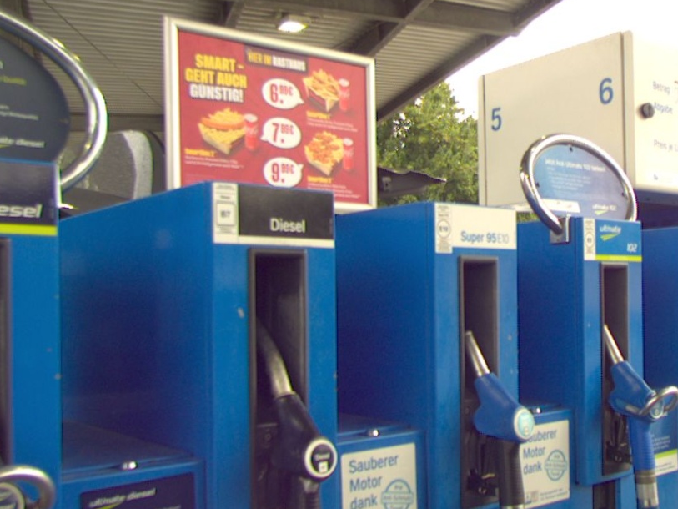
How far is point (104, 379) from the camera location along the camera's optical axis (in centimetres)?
238

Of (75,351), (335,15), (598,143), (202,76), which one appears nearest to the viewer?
(202,76)

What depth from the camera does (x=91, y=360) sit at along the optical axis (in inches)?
93.0

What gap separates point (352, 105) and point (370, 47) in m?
0.25

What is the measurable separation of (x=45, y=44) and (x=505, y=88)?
4.53 feet

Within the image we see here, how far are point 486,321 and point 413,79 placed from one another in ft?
2.20

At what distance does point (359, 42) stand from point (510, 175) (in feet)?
1.49

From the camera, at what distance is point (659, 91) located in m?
1.98

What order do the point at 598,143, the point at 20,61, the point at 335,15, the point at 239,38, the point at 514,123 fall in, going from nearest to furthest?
the point at 20,61 < the point at 239,38 < the point at 335,15 < the point at 598,143 < the point at 514,123

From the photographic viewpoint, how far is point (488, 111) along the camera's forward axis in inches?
89.2

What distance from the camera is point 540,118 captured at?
7.03 ft

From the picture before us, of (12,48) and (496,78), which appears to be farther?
(496,78)

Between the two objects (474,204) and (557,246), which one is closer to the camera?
(474,204)

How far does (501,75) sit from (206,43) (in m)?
0.97

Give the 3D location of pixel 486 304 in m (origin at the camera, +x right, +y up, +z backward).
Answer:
(0.36, -0.12, -1.98)

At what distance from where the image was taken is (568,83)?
78.0 inches

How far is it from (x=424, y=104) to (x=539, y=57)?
0.61 m

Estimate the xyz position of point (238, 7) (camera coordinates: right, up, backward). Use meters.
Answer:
(-0.17, 0.42, -1.53)

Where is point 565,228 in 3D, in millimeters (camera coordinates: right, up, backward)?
(450, 51, -1608)

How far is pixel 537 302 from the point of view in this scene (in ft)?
5.53

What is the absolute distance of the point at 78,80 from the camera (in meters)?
1.11

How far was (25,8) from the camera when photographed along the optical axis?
1.10 meters
